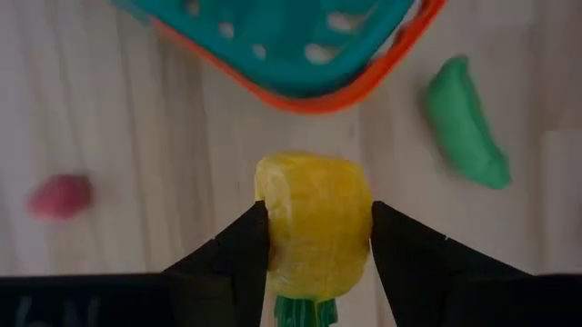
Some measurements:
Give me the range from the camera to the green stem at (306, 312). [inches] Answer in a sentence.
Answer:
From the lens, the green stem at (306, 312) is about 4.1 inches away.
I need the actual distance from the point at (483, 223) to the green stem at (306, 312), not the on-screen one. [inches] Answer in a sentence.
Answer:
The point at (483, 223) and the green stem at (306, 312) sit about 7.6 inches from each other.
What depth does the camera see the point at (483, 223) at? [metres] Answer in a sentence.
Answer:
Relative to the camera, the point at (483, 223) sits at a depth of 0.231 metres.
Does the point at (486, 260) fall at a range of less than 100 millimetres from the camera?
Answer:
yes
